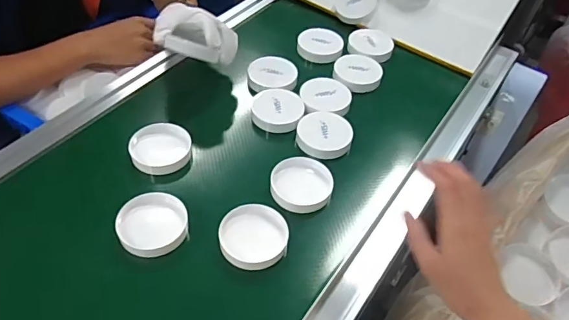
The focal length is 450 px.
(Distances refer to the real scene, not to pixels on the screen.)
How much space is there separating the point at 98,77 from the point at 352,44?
43.3 centimetres

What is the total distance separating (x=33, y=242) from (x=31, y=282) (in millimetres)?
54

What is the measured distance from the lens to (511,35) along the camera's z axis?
126.7cm

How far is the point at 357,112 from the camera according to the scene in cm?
79.8

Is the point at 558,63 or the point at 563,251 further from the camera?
the point at 558,63

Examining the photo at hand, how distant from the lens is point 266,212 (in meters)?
0.534

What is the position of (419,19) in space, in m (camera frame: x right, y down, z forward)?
(0.245, -0.255, 0.827)

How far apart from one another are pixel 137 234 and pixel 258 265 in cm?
14.3

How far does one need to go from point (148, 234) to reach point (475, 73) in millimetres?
577

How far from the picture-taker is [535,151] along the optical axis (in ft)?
2.038

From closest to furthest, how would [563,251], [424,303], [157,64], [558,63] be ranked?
[424,303] → [563,251] → [157,64] → [558,63]

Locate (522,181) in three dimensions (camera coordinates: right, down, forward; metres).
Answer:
(0.304, 0.028, 0.577)

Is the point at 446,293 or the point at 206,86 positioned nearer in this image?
the point at 446,293

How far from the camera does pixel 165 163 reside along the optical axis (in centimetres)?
59.9

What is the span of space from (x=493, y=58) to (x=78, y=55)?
0.713m

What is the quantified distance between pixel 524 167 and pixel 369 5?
0.413 m

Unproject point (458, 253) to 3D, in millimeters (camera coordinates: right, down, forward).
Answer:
(159, 86, 413)

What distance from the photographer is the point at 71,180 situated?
66.5 cm

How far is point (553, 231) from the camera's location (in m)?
0.585

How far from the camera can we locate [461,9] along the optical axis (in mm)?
811

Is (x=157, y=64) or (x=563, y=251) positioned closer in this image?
(x=563, y=251)

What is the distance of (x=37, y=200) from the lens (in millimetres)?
637

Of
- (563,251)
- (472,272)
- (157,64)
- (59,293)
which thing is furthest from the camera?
(157,64)
